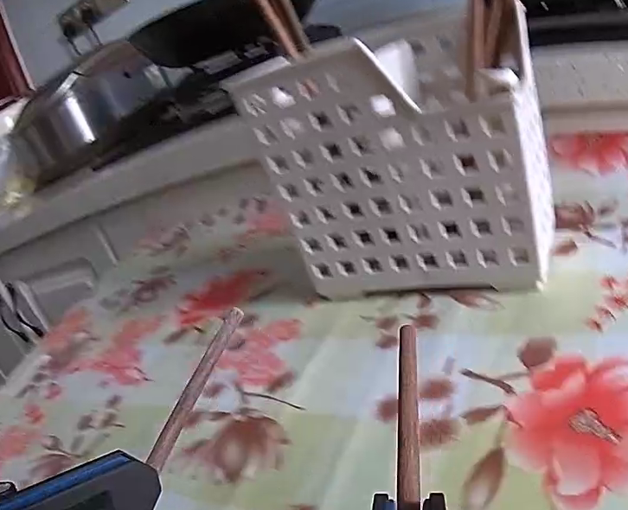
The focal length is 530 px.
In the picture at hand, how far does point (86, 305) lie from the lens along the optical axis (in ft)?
1.755

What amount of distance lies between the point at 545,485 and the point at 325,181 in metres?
0.190

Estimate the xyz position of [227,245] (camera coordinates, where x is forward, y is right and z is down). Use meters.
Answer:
(0.507, -0.083, -0.011)

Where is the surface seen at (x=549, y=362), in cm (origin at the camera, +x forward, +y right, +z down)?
(21.9, 10.5, 4.6)

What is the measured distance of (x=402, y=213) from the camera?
0.918 feet

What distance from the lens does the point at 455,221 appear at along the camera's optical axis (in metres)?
0.269

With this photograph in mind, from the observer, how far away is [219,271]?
1.498 feet

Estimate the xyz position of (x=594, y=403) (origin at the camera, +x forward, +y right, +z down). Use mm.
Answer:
(188, 113, 57)

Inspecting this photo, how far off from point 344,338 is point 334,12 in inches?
35.46

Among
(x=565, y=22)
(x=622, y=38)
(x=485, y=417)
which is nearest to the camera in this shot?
(x=485, y=417)

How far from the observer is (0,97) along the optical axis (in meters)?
1.415

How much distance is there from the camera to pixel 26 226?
0.759 meters

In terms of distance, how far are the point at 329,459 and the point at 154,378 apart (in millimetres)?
167

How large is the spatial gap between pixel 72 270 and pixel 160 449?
627 millimetres

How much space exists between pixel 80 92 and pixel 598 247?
954mm

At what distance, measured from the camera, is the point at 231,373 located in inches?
12.07

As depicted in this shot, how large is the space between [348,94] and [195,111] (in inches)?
23.29

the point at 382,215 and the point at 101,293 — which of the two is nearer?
the point at 382,215

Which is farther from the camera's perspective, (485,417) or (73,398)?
(73,398)

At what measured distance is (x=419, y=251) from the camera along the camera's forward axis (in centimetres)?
28.9

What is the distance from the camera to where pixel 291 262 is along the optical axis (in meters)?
0.416

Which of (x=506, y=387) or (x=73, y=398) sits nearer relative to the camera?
(x=506, y=387)

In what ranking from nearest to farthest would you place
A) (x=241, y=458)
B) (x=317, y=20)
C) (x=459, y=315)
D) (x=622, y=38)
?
(x=241, y=458) < (x=459, y=315) < (x=622, y=38) < (x=317, y=20)
